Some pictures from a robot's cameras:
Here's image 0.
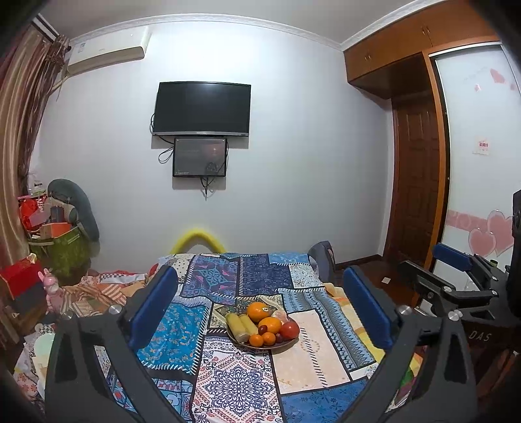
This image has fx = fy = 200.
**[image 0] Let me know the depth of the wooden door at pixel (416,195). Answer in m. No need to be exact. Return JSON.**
{"answer_m": 1.7}

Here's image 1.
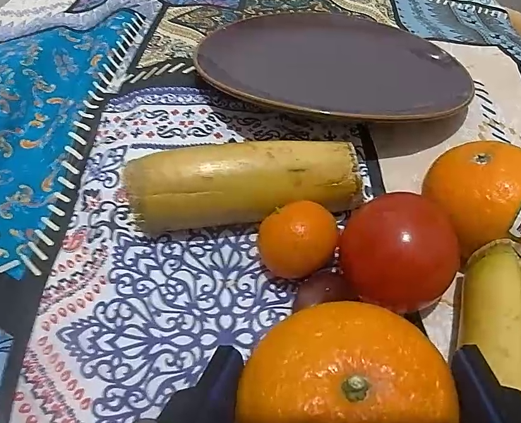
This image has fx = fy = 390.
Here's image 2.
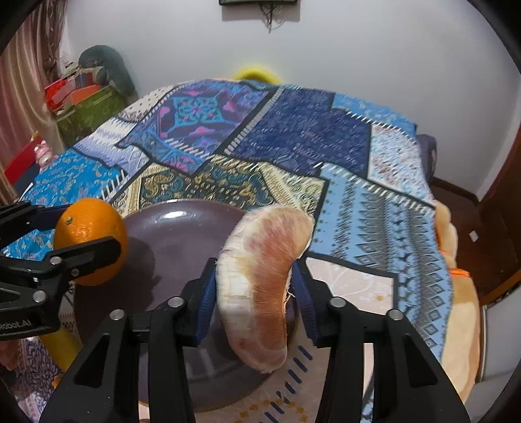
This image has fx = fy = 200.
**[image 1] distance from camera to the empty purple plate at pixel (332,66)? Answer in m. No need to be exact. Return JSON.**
{"answer_m": 0.3}

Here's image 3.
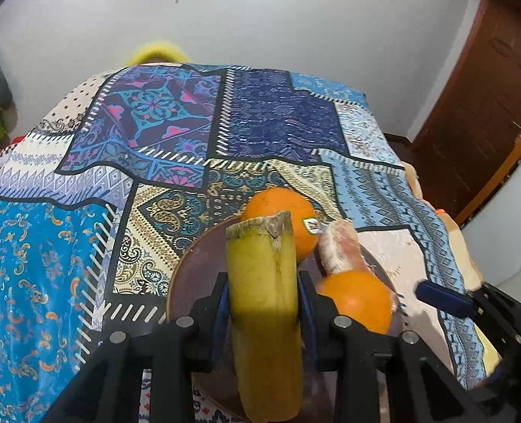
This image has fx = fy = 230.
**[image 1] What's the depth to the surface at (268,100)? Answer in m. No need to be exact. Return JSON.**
{"answer_m": 0.2}

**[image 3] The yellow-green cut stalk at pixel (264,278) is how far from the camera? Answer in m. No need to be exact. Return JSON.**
{"answer_m": 0.1}

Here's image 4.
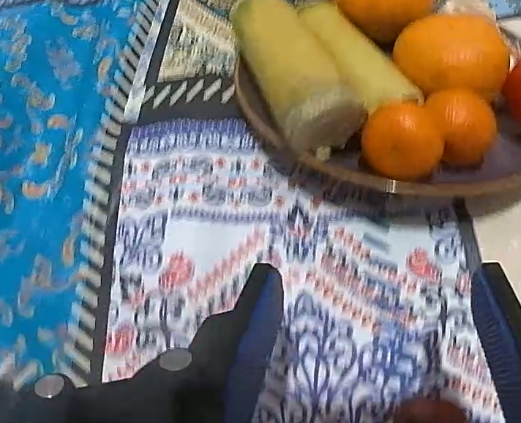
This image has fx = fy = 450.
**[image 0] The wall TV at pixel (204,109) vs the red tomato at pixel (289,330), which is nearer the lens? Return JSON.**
{"answer": "red tomato"}

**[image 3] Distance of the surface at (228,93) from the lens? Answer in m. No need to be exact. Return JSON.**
{"answer_m": 0.4}

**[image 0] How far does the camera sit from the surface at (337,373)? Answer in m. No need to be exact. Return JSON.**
{"answer_m": 0.3}

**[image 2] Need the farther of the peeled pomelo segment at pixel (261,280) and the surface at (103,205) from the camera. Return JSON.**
{"answer": "surface at (103,205)"}

